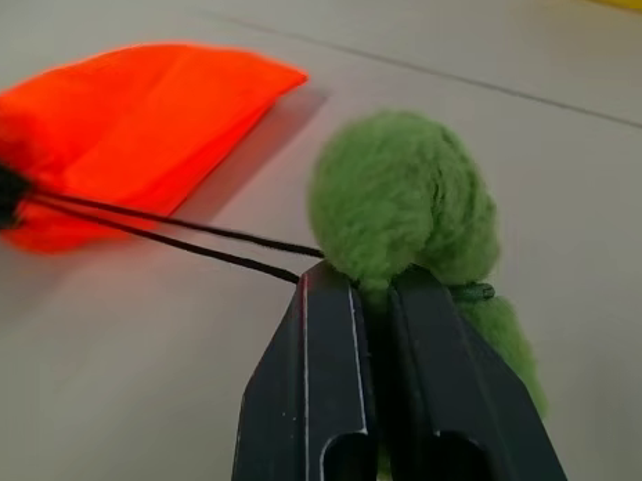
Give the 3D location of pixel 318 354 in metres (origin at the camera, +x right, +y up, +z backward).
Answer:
(0.000, -0.014, -0.066)

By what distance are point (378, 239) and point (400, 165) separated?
0.01m

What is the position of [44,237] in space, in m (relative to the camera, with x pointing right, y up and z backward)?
(-0.132, 0.002, -0.257)

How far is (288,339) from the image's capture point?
0.07 m

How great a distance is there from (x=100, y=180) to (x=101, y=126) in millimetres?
48

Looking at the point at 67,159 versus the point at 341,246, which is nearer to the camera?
the point at 341,246

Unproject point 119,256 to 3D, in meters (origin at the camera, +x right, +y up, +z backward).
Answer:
(-0.103, -0.008, -0.276)

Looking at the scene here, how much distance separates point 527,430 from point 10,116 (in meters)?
0.30

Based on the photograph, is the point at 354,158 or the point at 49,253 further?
the point at 49,253

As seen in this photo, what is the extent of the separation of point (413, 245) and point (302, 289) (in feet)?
0.06

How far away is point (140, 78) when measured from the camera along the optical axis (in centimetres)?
33.1

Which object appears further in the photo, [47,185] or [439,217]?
[47,185]

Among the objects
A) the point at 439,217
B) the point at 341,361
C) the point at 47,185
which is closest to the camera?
the point at 341,361

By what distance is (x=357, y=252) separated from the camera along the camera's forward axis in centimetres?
8.3

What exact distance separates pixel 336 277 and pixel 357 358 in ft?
0.07

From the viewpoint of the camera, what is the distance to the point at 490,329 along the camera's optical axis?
0.10 meters

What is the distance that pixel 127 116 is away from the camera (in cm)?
30.6

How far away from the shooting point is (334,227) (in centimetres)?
8.5

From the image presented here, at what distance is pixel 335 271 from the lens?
0.09 m

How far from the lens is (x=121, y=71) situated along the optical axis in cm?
33.2

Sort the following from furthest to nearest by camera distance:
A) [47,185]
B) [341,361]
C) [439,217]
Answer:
[47,185], [439,217], [341,361]

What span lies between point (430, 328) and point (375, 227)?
1.8 cm

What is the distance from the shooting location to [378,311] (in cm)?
8.3
